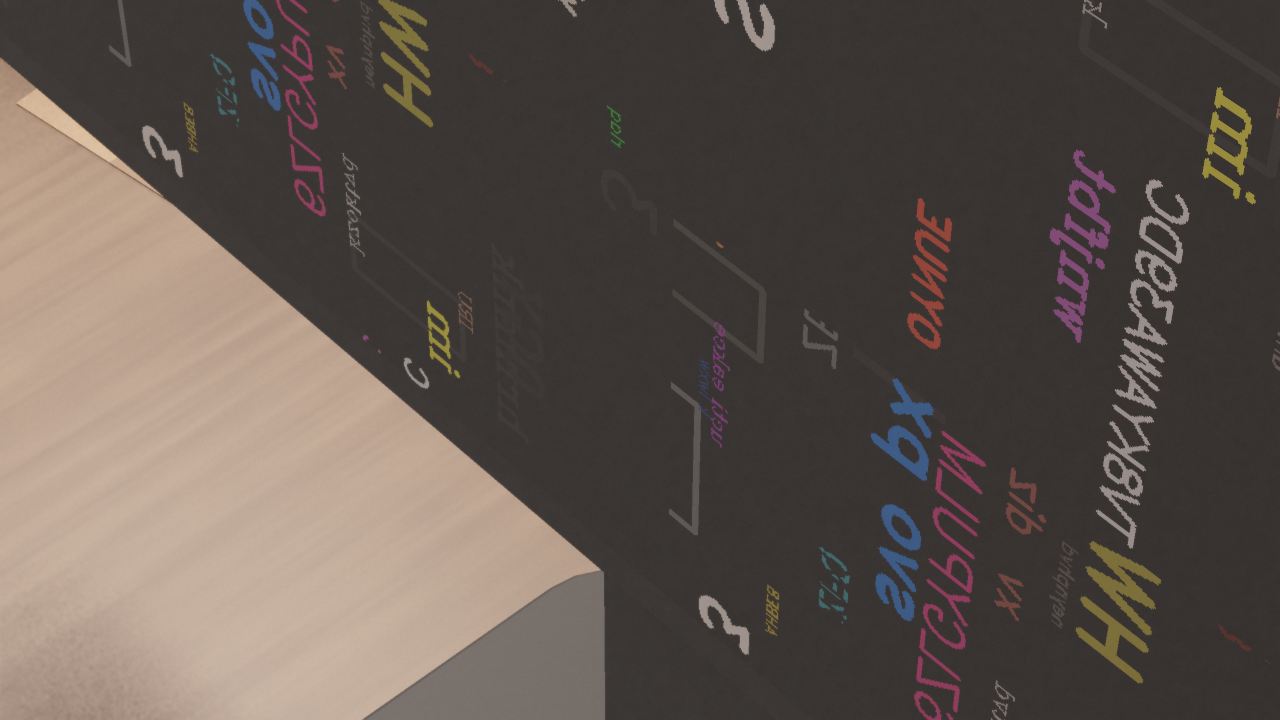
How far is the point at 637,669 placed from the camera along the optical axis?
30.30 inches

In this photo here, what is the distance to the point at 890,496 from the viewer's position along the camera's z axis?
24.64 inches

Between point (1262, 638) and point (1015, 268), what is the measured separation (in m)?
0.07

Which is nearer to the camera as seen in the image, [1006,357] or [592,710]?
[1006,357]

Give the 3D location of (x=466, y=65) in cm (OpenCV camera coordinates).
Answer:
(-3.4, -5.7, 66.5)

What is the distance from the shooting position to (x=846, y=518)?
642 mm

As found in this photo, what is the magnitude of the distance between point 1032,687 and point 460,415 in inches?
6.88

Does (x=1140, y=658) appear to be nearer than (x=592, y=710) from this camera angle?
Yes

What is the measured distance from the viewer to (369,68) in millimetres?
697

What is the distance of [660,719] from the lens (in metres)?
0.77

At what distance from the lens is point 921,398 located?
601mm

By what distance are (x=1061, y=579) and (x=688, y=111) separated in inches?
4.19

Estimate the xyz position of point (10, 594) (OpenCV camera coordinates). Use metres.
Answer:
(-0.171, 0.064, 0.923)

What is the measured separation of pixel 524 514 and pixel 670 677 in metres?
0.19

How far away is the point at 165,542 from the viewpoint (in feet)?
3.07

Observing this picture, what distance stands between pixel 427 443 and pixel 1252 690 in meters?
0.43

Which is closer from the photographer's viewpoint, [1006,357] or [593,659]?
[1006,357]

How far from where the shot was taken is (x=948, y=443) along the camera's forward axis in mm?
601

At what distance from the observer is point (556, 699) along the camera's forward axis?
0.89 metres

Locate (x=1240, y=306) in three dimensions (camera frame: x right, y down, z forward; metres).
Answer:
(0.091, -0.008, 0.518)

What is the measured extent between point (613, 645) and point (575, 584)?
0.14m
